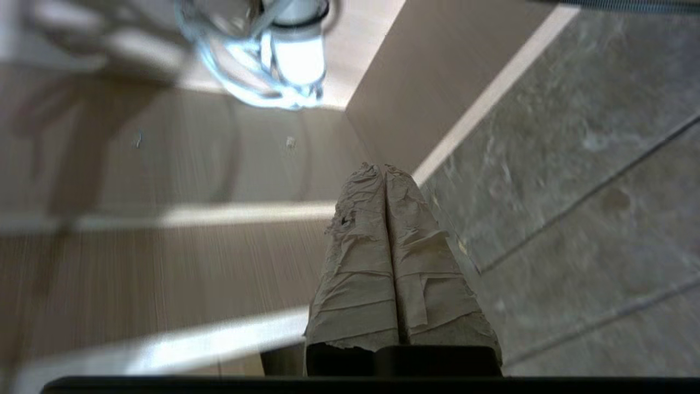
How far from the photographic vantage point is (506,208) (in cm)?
34.5

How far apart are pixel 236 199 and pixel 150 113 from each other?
0.094m

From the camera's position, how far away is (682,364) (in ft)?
0.797

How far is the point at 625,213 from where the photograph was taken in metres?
0.262

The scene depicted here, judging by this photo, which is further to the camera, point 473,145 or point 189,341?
point 473,145

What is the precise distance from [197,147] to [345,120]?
0.144 meters

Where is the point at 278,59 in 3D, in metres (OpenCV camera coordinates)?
(-0.047, -0.090, 0.229)

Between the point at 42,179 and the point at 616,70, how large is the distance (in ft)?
1.287

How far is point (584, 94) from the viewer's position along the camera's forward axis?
27.9 centimetres

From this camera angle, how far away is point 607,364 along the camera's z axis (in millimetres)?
281

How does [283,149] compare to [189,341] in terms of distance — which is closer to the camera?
[189,341]

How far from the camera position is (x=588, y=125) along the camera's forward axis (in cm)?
27.8

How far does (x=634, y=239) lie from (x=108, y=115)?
1.287 feet

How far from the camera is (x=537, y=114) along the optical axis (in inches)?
12.31

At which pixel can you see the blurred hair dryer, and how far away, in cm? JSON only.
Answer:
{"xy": [290, 54], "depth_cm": 22.5}

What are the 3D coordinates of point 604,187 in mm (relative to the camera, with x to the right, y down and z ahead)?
(198, -9, 273)

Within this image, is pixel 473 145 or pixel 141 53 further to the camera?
pixel 473 145

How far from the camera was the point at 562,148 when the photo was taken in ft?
0.974
